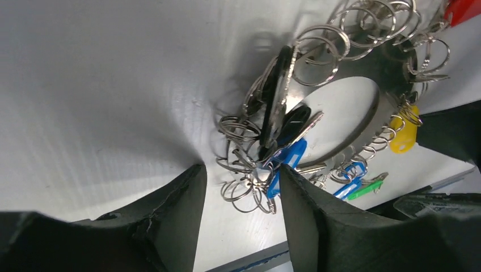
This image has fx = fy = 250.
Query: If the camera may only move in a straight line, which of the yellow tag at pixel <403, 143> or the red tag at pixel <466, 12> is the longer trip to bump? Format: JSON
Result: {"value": "the yellow tag"}
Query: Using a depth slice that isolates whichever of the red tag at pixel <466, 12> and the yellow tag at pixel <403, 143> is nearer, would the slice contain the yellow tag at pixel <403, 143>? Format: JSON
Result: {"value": "no"}
